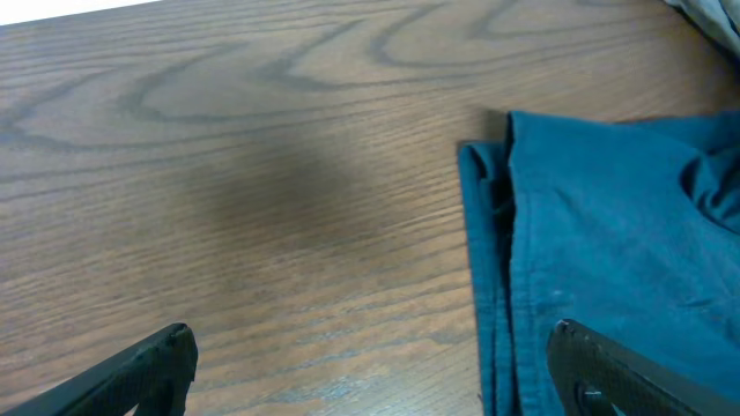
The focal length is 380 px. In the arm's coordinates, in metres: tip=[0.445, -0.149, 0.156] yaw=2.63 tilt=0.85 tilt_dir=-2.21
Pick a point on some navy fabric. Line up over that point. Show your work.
Navy fabric: pixel (602, 201)
Spot straight below the gripper: (334, 354)
Gap right in the picture: about 0.210 m
Gap up in the picture: about 0.118 m
Picture right, in the arm's axes = (cos(yaw), sin(yaw)) = (cos(2.63), sin(2.63)) = (-0.872, 0.490)
Picture up, in the arm's axes = (-sin(yaw), cos(yaw)) = (-0.490, -0.872)
Move = gap right * picture right + gap up * picture up = 0.210 * (-0.872, 0.490) + 0.118 * (-0.490, -0.872) = (-0.241, 0.000) m
Target = tip + move = (0.445, -0.149) + (-0.241, 0.000) = (0.204, -0.149) m
Distance to move = sqrt((-0.241)^2 + 0.000^2) = 0.241 m
Lined up already (within 0.02 m)? 0.241 >= 0.02, so no
